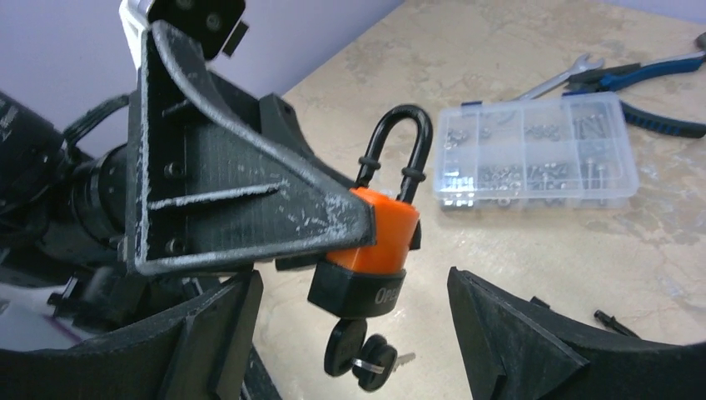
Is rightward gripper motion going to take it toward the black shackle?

yes

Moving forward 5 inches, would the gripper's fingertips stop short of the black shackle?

no

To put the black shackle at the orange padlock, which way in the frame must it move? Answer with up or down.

down

